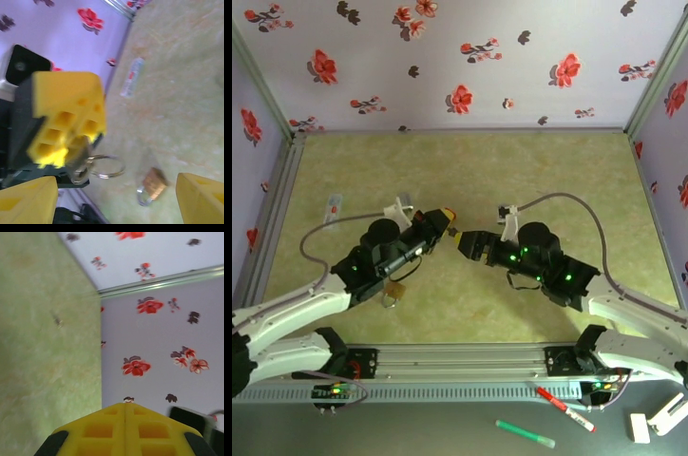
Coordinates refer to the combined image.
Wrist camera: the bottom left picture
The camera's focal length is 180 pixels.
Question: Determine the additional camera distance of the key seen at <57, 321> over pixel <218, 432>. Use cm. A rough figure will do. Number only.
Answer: 34

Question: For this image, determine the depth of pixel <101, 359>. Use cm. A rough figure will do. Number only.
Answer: 80

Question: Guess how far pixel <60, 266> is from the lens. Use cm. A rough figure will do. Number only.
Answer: 54

